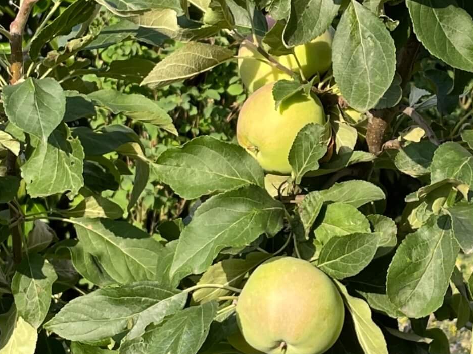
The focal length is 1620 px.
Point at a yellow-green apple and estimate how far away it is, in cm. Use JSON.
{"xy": [290, 310], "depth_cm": 105.8}
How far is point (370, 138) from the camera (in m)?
1.227
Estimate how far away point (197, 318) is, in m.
1.071
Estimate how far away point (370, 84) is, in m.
1.086
